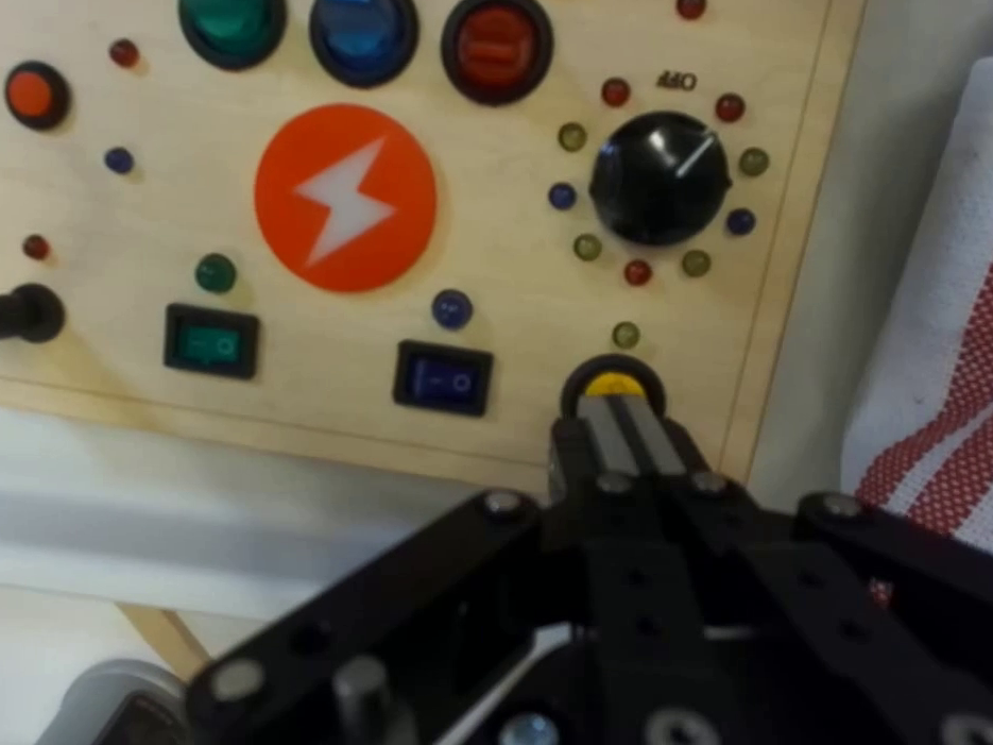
### Please work out how wide the black dial located at 662,169 is. Answer in centimetres.
2.6

